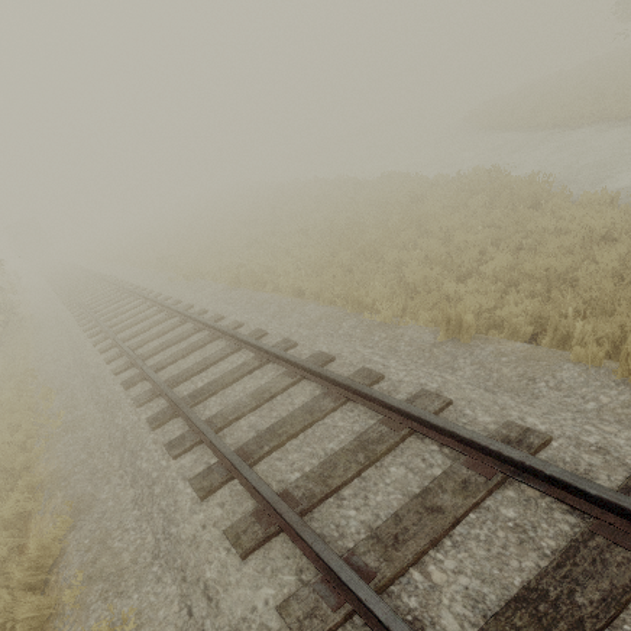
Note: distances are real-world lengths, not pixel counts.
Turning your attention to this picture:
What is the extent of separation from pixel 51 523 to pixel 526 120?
2549 centimetres

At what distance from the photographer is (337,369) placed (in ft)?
19.9

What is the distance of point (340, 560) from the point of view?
3.09 metres

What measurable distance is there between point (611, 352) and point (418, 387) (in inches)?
86.1

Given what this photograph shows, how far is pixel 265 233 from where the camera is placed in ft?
61.2

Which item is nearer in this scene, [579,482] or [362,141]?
[579,482]

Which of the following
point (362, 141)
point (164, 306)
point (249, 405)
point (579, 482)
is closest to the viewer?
point (579, 482)

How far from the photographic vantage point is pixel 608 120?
60.4 feet

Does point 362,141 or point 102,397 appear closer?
point 102,397

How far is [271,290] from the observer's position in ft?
41.5

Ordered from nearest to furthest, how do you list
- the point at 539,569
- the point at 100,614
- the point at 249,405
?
1. the point at 539,569
2. the point at 100,614
3. the point at 249,405

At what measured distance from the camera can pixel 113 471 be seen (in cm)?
572

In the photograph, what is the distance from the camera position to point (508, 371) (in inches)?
204

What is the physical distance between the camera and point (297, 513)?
3853 mm

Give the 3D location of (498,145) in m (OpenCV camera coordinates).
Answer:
(7.97, -7.48, 22.10)

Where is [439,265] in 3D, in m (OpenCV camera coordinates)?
(2.26, -0.91, 9.03)

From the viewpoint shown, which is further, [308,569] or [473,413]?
[473,413]

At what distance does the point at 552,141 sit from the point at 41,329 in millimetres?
20285

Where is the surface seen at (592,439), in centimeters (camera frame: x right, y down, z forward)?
(214, 98, 381)

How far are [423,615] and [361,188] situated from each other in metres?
19.7
